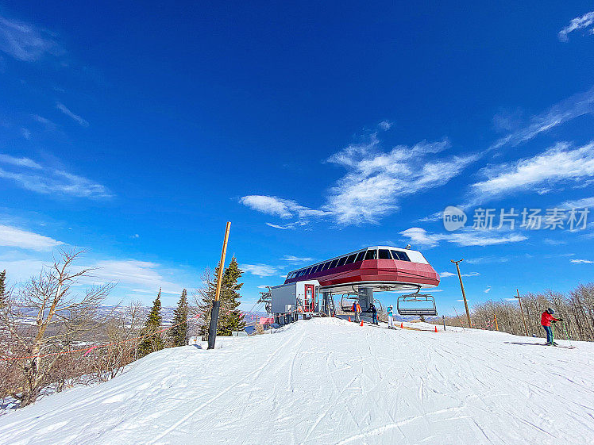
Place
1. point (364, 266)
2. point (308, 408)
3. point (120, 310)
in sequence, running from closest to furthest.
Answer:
point (308, 408) → point (120, 310) → point (364, 266)

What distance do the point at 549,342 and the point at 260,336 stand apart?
13.3 meters

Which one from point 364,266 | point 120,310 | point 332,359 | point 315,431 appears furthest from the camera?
point 364,266

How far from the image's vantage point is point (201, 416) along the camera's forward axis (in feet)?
13.9

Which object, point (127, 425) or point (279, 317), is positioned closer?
point (127, 425)

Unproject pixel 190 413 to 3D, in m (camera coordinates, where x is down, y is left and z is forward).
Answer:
(3.23, 1.77, 4.32)

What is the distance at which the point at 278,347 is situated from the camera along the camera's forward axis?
9.73 meters

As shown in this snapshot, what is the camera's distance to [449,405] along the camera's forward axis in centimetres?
451

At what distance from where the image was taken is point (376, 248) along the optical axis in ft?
73.5

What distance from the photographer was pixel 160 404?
4661 millimetres

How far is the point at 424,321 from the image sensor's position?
83.2 ft

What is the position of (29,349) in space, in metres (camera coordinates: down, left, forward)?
(4.33, 8.92, 8.77)

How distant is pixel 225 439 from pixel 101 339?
1192 centimetres

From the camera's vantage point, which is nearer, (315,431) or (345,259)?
(315,431)

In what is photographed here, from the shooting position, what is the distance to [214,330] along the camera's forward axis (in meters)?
9.96

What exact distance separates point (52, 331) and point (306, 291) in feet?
56.4

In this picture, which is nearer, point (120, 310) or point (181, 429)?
point (181, 429)

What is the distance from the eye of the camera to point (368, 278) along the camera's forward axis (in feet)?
68.9

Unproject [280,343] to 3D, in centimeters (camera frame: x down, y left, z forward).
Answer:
(509, 64, 1061)

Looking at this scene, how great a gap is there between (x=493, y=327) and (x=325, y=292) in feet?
71.2

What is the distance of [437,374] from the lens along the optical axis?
641 centimetres

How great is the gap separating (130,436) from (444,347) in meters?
10.9

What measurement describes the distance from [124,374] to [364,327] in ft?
43.6
